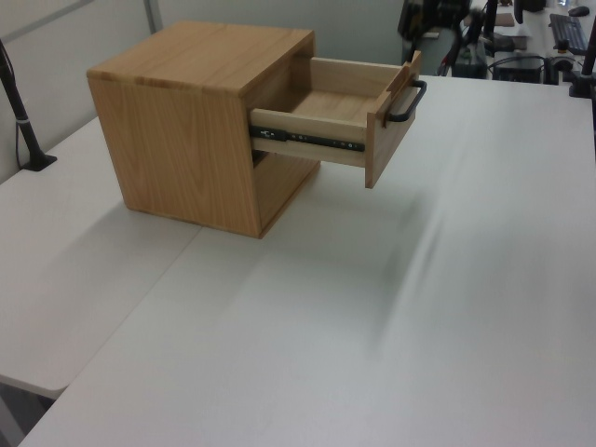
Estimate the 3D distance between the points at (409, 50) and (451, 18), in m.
0.09
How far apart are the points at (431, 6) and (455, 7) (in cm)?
4.3
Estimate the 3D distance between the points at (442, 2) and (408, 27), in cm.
6.7
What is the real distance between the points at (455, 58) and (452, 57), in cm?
0.9
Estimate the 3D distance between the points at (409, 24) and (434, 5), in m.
0.05
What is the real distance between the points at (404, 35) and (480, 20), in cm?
13.3
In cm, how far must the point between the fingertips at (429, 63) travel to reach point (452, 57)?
4.0
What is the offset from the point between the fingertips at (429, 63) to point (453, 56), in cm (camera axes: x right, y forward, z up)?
4.0, -1.4, 0.9
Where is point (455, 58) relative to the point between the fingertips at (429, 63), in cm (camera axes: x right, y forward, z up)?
4.4, -1.3, 0.6
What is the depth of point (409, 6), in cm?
94.6
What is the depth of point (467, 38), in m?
1.00
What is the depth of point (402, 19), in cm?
97.4
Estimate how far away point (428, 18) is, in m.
0.96
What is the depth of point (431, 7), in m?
0.95
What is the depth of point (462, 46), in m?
1.00
